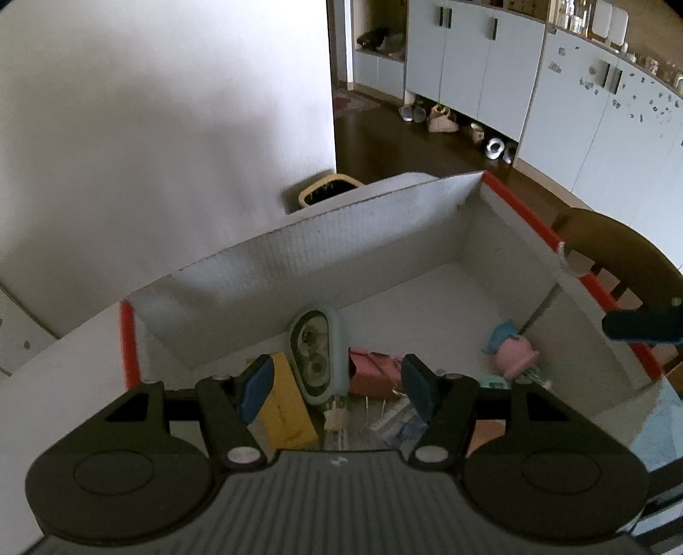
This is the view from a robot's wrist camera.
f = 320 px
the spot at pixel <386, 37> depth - 190.0 centimeters
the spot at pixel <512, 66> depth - 123.1 centimeters
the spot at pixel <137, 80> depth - 55.7 centimeters
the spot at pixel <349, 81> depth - 234.7 centimeters
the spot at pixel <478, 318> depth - 25.6 centimeters
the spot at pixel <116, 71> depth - 50.1 centimeters
